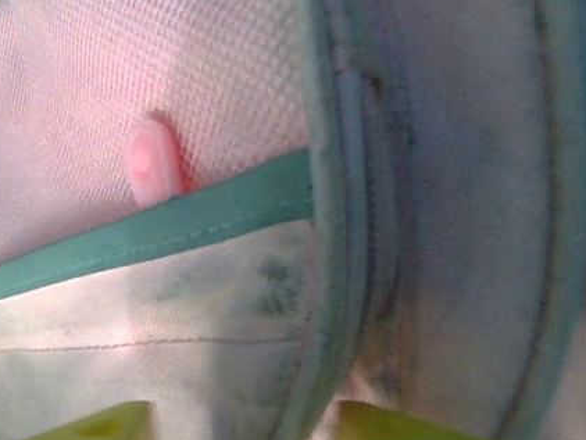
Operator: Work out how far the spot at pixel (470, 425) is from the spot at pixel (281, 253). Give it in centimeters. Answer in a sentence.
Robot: The vector from the spot at pixel (470, 425) to the spot at pixel (281, 253) has a length of 4.6 cm.
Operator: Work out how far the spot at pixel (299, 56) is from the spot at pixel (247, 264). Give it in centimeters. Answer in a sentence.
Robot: The vector from the spot at pixel (299, 56) to the spot at pixel (247, 264) has a length of 3.9 cm.
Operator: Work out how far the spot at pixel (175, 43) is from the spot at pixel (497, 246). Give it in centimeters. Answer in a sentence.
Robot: The vector from the spot at pixel (175, 43) to the spot at pixel (497, 246) has a length of 7.6 cm.
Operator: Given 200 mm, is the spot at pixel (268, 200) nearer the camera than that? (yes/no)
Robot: Yes.
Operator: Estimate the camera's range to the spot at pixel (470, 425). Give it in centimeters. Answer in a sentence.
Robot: The estimated depth of the spot at pixel (470, 425) from the camera is 10.0 cm.
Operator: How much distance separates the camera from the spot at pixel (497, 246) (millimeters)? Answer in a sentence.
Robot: From where the picture was taken, the spot at pixel (497, 246) is about 98 mm away.
